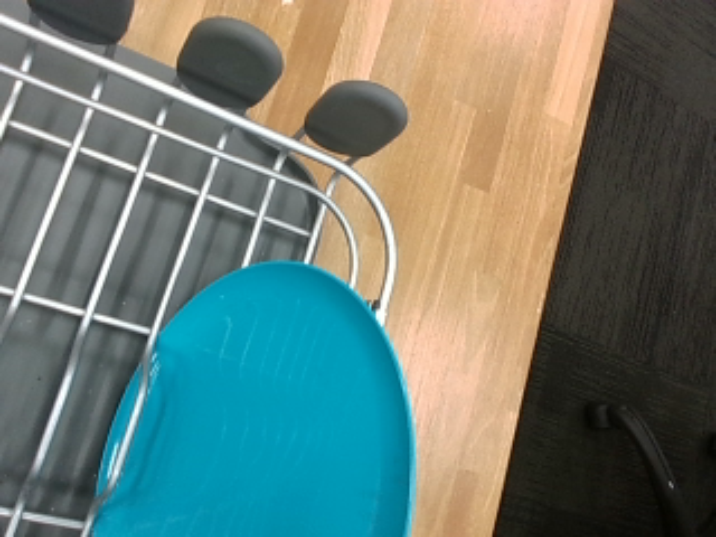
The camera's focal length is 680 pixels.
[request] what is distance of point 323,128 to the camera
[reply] 0.315 metres.
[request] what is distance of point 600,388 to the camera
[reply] 1.430 metres.
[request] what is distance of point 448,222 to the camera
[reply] 0.458 metres.
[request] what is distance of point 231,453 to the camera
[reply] 0.285 metres.
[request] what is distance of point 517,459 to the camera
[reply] 1.338 metres.
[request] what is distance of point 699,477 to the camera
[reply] 1.524 metres.
